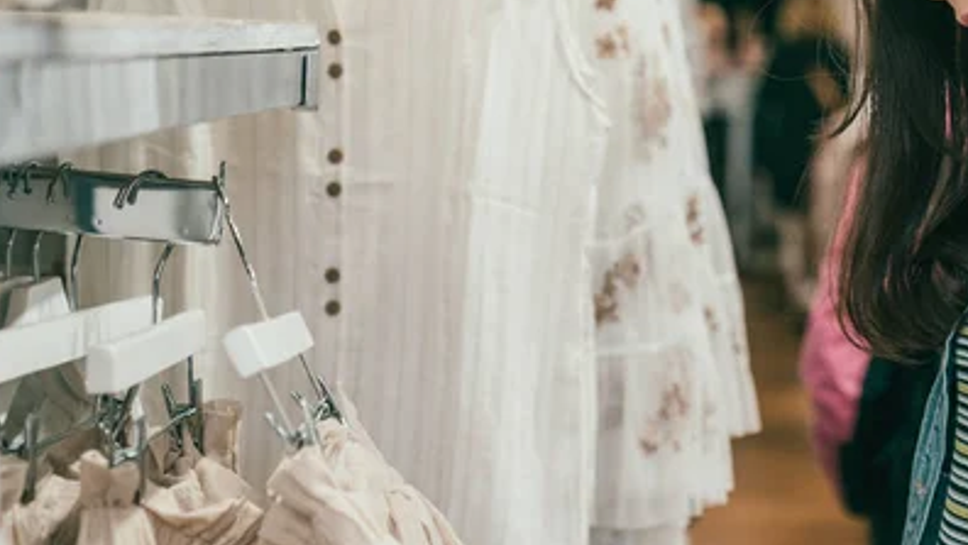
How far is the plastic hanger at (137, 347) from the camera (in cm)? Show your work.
Endpoints: (83, 380), (206, 329)
True size ≈ 8.9 cm
Size in the image = √((206 - 83)² + (380 - 329)²) = 133 px
Focal length ≈ 1380 px
Distance = focal length × true size / size in the image = 1380 × 8.9 / 133 = 92.3 cm
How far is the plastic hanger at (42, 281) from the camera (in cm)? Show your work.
Endpoints: (43, 233), (28, 324)
True size ≈ 7.2 cm
Size in the image = √((43 - 28)² + (324 - 233)²) = 92 px
Distance = focal length × true size / size in the image = 1380 × 7.2 / 92 = 108.0 cm
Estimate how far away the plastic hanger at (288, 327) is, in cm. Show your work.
Endpoints: (215, 174), (340, 424)
True size ≈ 20.4 cm
Size in the image = √((340 - 215)² + (424 - 174)²) = 280 px
Distance = focal length × true size / size in the image = 1380 × 20.4 / 280 = 100.5 cm
